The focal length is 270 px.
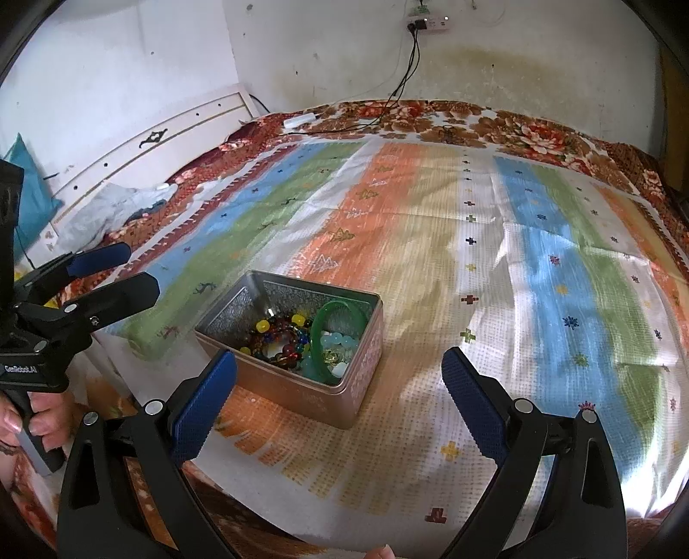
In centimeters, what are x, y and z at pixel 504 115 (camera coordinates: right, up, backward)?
(61.1, 63.1, -71.5)

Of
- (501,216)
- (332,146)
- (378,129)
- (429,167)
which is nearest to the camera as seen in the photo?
(501,216)

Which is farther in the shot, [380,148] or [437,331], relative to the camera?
[380,148]

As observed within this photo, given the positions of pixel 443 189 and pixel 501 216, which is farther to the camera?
pixel 443 189

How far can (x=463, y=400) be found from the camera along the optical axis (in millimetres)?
87

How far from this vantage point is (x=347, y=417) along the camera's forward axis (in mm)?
178

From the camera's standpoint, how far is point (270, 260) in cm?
36.8

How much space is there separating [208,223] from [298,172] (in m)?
0.260

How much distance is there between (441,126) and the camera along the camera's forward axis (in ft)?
2.542

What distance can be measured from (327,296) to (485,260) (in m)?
0.224

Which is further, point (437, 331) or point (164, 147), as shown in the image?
point (164, 147)

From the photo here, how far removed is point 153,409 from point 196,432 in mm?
16

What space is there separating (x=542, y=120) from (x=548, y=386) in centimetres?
105.9

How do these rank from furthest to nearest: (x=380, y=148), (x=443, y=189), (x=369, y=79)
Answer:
(x=369, y=79), (x=380, y=148), (x=443, y=189)

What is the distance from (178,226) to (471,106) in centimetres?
107.3

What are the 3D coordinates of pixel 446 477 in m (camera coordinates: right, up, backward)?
(0.073, -0.138, -0.139)

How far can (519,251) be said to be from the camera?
0.317 m

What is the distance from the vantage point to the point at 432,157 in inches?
23.43

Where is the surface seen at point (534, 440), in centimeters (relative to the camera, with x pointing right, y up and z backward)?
(5.2, -4.4, -4.8)

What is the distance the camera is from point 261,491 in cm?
13.2

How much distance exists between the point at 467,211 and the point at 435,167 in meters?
0.207

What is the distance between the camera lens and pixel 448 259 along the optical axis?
0.328 m

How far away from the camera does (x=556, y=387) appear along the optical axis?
0.176 metres
